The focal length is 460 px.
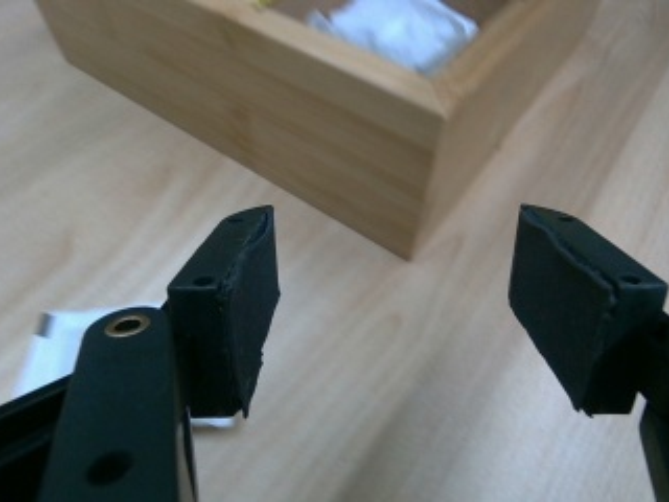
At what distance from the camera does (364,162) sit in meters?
0.161

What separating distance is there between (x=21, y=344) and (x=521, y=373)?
0.178m

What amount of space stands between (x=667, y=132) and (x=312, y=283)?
0.213 metres

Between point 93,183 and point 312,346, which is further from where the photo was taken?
point 93,183

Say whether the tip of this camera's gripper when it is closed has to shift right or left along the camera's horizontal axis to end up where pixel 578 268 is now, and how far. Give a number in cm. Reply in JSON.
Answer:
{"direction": "right", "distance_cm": 2.3}

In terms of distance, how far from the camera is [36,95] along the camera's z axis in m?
0.249

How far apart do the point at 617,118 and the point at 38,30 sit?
0.343 meters

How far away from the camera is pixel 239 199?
0.673 ft

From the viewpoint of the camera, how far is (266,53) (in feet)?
0.510

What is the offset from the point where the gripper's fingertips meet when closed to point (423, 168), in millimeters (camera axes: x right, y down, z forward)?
(17, -22, 38)

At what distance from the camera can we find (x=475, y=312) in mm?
173

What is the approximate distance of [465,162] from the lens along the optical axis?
17.6 centimetres

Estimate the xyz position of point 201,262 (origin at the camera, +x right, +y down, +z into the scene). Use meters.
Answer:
(-0.021, 0.002, 0.073)

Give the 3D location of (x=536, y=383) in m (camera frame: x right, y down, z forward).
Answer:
(0.072, 0.047, 0.156)

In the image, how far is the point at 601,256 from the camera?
0.063 metres

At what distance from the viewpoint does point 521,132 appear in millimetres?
232

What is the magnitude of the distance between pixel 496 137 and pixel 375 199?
0.250 ft

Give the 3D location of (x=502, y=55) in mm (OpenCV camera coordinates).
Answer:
(56, -65, 146)

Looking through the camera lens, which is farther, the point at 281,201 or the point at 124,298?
the point at 281,201

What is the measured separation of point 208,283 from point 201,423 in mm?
100

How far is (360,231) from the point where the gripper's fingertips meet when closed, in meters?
0.086

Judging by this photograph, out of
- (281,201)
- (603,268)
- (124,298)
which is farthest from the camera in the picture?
(281,201)

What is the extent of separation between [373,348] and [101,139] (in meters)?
0.168

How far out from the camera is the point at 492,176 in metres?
0.214

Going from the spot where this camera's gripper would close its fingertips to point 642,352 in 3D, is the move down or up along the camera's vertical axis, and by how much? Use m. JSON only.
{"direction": "down", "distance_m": 0.019}

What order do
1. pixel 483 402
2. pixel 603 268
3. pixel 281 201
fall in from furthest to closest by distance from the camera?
pixel 281 201 → pixel 483 402 → pixel 603 268

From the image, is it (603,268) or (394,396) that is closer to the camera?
(603,268)
